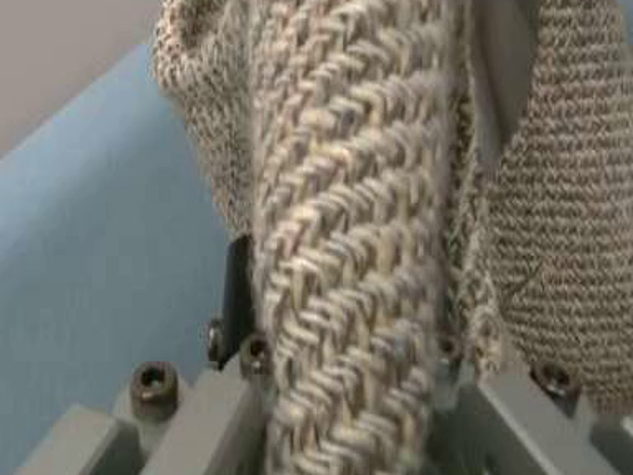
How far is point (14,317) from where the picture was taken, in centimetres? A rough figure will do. Its depth is about 45 cm.
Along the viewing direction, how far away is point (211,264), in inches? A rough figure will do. Maybe 23 in.
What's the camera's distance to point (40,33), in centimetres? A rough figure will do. Point (40,33) sits about 56 cm away.
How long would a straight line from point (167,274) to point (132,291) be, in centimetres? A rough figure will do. Best guess: 4 cm.
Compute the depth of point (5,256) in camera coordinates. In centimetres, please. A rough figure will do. It's 45 cm away.
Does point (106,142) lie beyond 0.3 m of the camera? Yes
